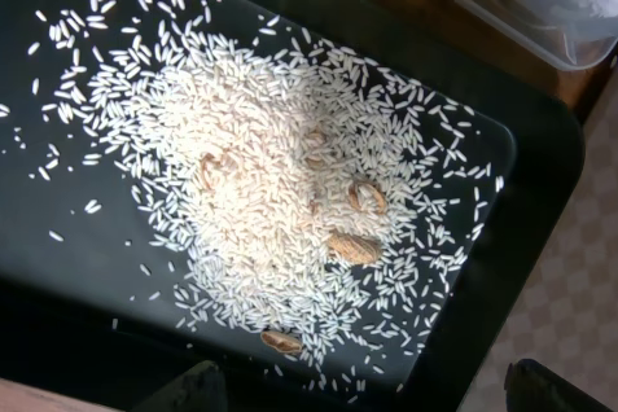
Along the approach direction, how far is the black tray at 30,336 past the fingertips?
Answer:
About 7.3 cm.
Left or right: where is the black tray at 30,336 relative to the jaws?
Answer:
Left.
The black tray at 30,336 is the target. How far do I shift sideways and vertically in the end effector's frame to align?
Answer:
Left 14.6 cm, down 4.9 cm.
